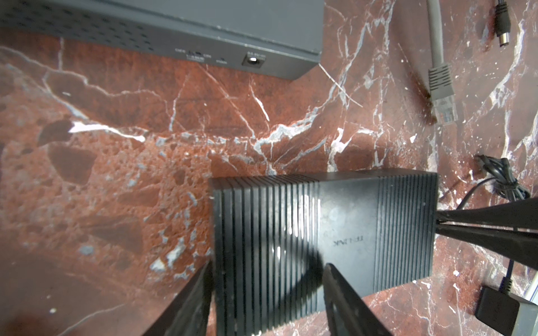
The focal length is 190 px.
**Question:** To tow the connector seen at (441, 90) further from the centre of the photo, which side of it should the rope be tied to, right or left?
Options: left | right
**Answer:** right

**Question:** I want a half-size crop that includes the part of the black ribbed switch box seen at (356, 221). Which half do I discard, left or right?
Options: right | left
**Answer:** left

**Question:** Would the black ribbed switch box seen at (356, 221) have to move rightward in the picture to reach its centre?
Options: no | yes
**Answer:** no

